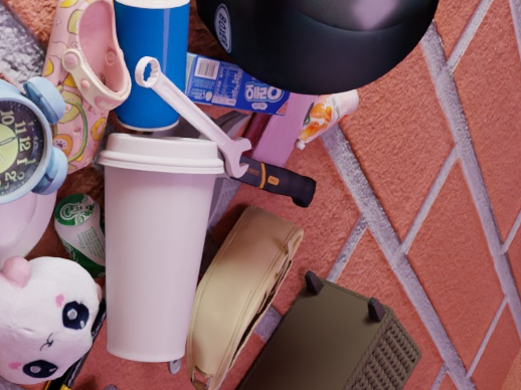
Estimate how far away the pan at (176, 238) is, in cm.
112.9
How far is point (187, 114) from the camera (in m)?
1.000
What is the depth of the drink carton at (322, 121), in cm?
136.7
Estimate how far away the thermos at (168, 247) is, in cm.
95.5
